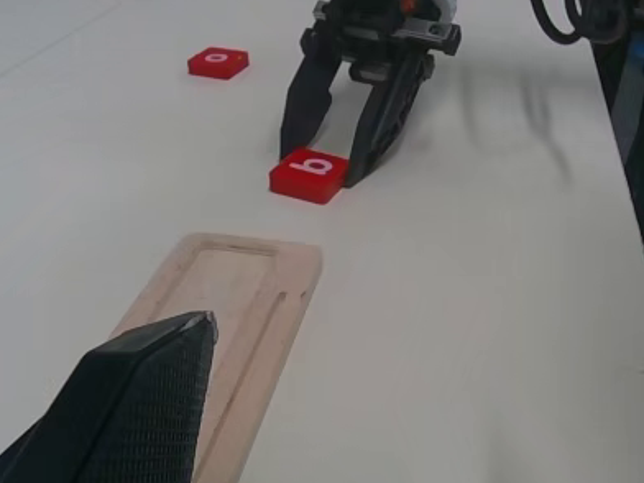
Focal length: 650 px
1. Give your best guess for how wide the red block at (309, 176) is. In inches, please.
The red block at (309, 176): about 1.3 in.
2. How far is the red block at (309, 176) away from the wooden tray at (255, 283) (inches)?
Somewhere around 2.9 in.
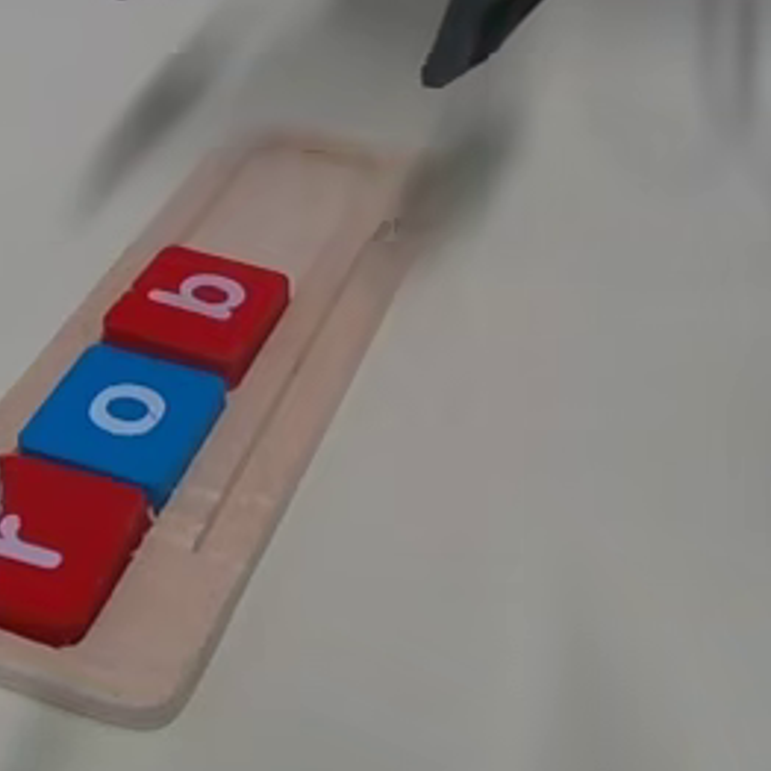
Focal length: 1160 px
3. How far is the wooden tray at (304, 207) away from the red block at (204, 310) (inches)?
Somewhere around 2.1 in.
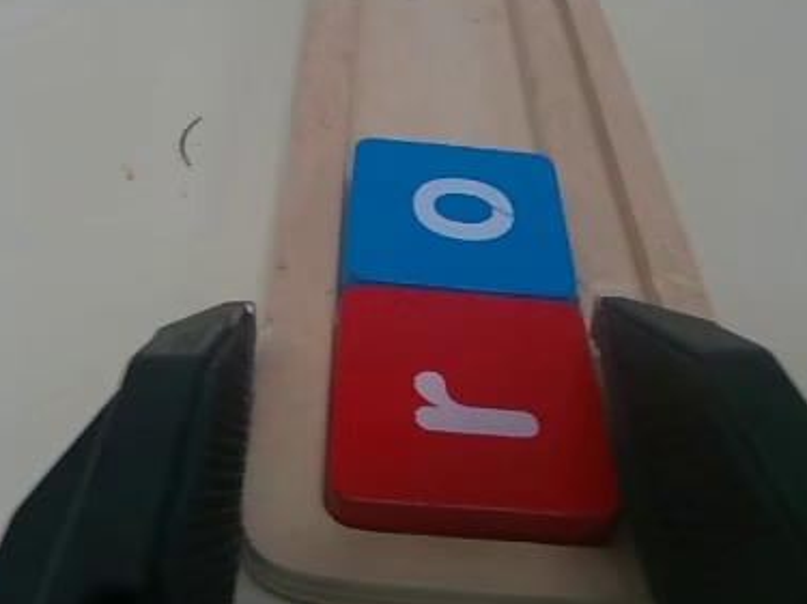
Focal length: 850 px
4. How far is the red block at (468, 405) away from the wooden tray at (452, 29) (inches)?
Somewhere around 3.9 in.
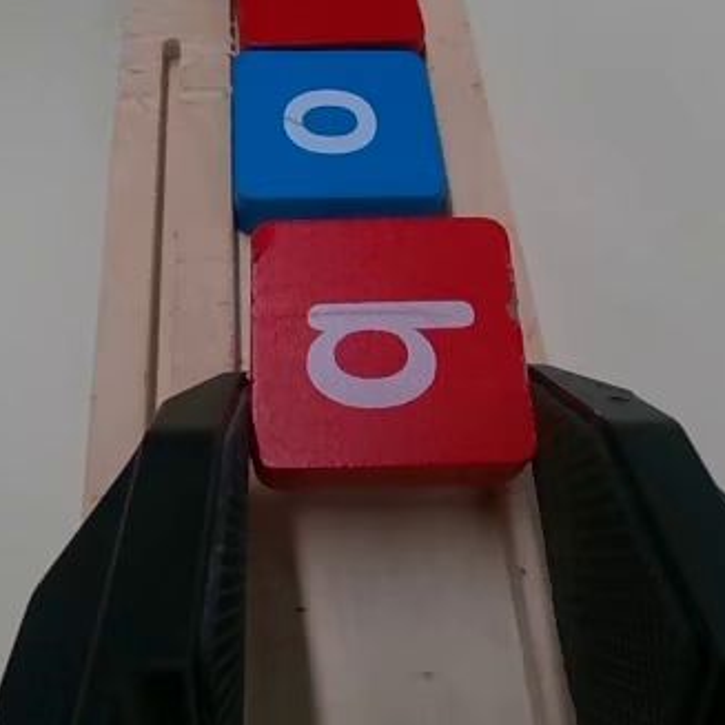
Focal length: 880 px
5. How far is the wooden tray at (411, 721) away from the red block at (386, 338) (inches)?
Somewhere around 1.6 in.
